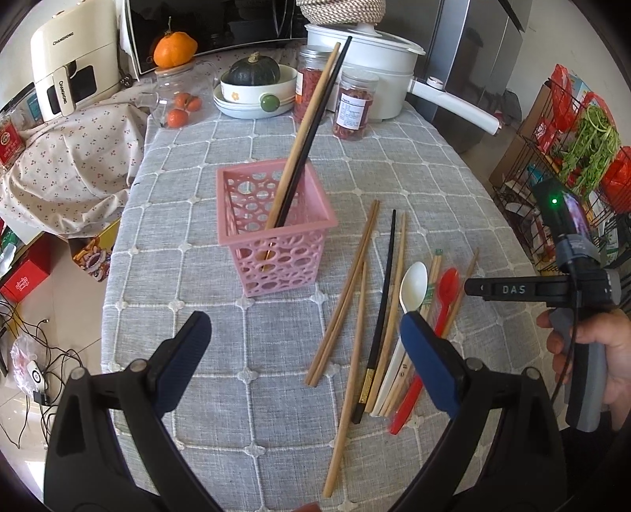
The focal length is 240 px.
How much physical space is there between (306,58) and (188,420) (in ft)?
1.553

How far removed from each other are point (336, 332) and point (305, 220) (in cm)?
10.3

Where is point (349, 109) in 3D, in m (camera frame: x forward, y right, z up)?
(0.330, 0.070, 0.215)

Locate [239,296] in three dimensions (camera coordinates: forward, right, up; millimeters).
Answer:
(224, -62, -47)

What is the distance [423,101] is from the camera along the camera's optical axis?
51.0 cm

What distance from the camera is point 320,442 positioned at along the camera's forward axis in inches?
6.03

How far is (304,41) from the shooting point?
486 mm

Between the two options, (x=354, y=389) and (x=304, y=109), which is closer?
(x=354, y=389)

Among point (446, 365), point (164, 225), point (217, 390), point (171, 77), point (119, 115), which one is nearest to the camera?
point (446, 365)

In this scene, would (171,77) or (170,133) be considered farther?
(170,133)

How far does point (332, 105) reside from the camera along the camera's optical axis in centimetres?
38.2

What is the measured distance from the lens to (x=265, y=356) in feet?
0.641

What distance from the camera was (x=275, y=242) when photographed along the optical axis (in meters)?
0.157

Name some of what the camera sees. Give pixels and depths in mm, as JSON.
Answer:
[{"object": "pink perforated basket", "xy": [276, 252], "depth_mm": 168}]

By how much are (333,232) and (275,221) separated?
0.094m

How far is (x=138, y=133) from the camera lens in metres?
0.396

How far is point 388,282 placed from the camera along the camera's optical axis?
23.8 cm

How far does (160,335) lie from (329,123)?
0.421 meters
